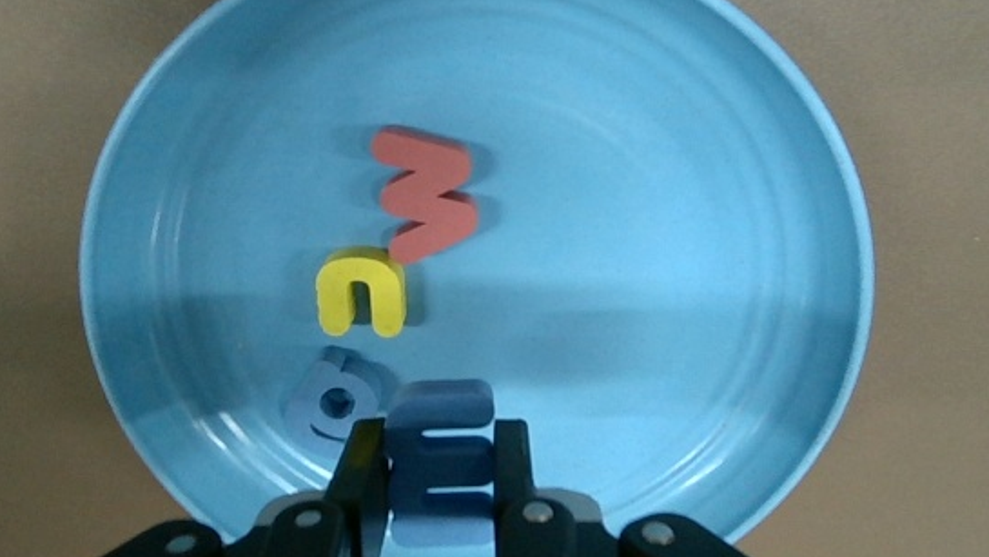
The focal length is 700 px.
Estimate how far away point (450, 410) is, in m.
0.144
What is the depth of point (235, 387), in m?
0.201
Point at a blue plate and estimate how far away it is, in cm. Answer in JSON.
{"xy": [657, 294], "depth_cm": 19.2}
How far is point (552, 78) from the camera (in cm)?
17.3
